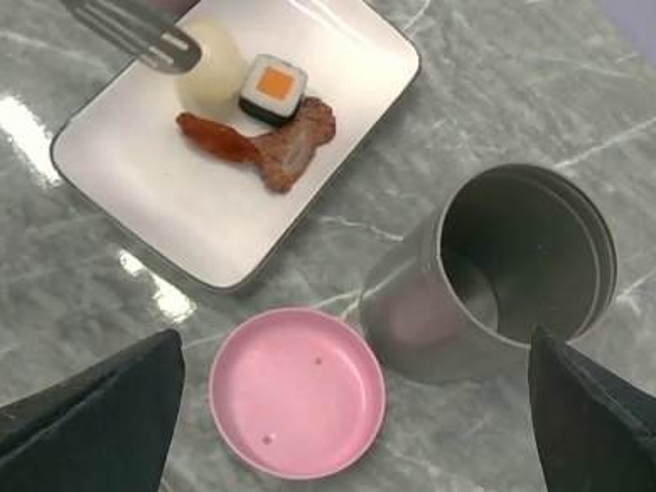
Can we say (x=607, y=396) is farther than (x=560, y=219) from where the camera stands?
No

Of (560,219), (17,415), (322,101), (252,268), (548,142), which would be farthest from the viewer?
(548,142)

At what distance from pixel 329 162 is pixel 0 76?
233 mm

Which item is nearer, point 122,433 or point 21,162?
point 122,433

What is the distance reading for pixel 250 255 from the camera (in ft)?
1.460

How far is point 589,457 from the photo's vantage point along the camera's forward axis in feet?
0.331

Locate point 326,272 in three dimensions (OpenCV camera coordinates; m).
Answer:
(-0.001, 0.019, 0.477)

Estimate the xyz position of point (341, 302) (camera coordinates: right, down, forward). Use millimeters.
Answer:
(10, 40, 473)

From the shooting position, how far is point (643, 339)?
513mm

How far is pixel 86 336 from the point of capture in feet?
1.418

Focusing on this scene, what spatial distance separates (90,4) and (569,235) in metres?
0.278

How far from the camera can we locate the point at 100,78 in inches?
19.16

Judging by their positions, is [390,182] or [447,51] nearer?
[390,182]

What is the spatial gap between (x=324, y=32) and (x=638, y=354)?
35.3 cm

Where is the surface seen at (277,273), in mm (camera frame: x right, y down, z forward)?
(-35, 20, 470)

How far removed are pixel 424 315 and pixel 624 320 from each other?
0.789 ft

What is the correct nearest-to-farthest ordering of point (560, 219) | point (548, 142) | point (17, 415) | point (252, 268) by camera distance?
point (17, 415), point (560, 219), point (252, 268), point (548, 142)

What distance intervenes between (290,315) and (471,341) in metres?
0.146

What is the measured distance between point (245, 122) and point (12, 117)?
156 millimetres

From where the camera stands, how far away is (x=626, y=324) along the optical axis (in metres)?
0.515

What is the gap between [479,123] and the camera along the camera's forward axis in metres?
0.542

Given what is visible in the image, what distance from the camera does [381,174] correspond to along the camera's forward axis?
50.9cm

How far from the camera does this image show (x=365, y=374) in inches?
17.60
